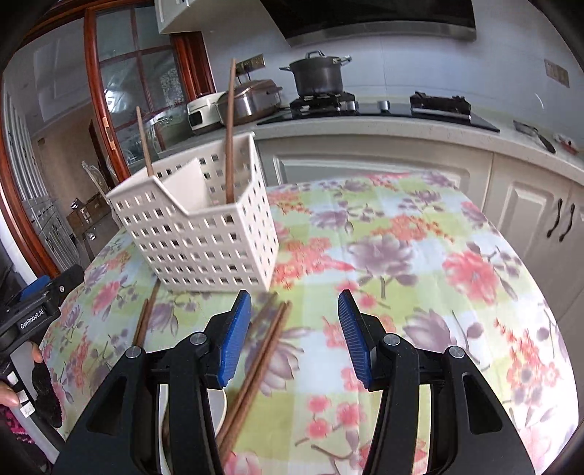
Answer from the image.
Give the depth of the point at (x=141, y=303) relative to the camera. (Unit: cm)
25.2 centimeters
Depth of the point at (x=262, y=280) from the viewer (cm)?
22.0 centimeters
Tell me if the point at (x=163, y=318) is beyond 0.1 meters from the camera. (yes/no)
yes
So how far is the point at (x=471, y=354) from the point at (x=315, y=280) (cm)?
17.9 centimeters
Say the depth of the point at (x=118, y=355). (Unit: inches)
7.3 inches
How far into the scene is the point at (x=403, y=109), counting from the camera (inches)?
23.8 inches
